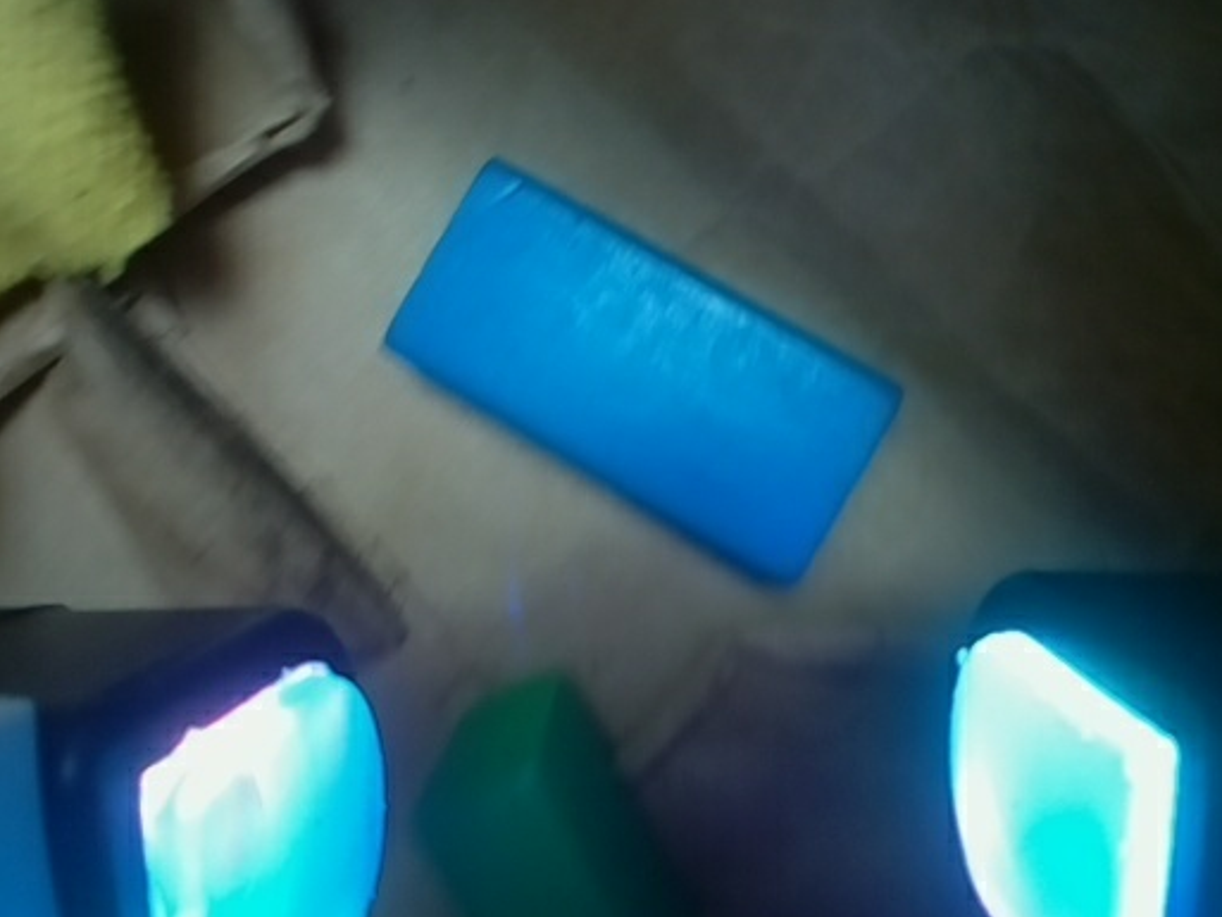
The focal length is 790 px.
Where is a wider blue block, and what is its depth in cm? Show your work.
Position in the image: (641, 370)
Endpoints: (431, 253), (847, 495)
Apparent span = sqrt((847 - 431)^2 + (495 - 253)^2) = 481 px
Physical span: about 6.0 cm
Depth = focal length * physical span / apparent span = 790 * 6.0 / 481 = 9.9 cm
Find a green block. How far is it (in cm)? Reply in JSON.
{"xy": [532, 815], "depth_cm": 7.8}
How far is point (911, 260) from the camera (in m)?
0.108
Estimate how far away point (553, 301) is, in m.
0.099
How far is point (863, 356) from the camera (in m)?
0.108
